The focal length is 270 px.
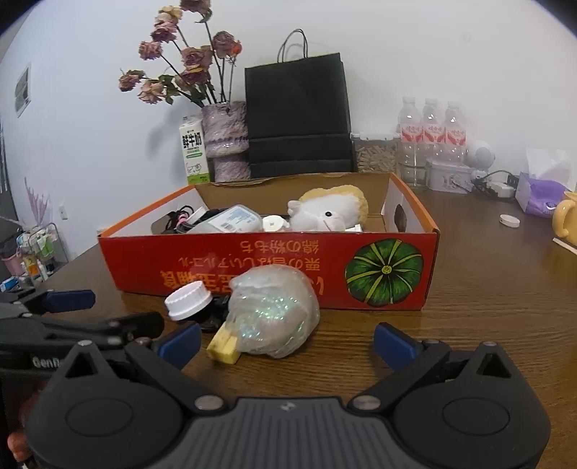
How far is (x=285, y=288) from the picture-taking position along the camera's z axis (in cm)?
16.1

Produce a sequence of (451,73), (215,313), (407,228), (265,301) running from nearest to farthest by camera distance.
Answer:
1. (265,301)
2. (215,313)
3. (407,228)
4. (451,73)

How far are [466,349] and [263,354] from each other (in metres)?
0.15

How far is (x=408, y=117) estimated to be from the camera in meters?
0.57

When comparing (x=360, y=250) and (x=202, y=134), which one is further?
(x=202, y=134)

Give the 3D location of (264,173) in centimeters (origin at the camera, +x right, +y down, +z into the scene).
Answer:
(-6.4, -22.7, 67.4)

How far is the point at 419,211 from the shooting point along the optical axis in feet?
0.71

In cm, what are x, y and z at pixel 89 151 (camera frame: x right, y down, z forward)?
(-96.4, -52.5, 94.7)

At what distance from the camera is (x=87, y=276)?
335 millimetres

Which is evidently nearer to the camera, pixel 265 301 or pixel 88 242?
pixel 265 301

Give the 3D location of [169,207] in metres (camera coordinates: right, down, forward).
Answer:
(-0.181, -0.080, 0.371)

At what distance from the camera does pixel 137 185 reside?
37.75 inches

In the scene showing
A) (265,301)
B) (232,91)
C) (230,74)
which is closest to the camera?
(265,301)

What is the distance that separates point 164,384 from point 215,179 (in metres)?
0.76

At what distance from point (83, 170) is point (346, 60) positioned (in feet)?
4.23

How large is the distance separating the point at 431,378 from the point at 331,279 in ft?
0.46

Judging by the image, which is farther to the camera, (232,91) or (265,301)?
(232,91)

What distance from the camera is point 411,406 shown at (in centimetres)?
5.1

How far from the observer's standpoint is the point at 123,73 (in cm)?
69.8

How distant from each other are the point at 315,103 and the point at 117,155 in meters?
0.88

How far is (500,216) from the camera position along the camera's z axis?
1.191 ft

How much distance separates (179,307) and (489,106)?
0.85 metres

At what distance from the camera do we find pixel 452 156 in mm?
558
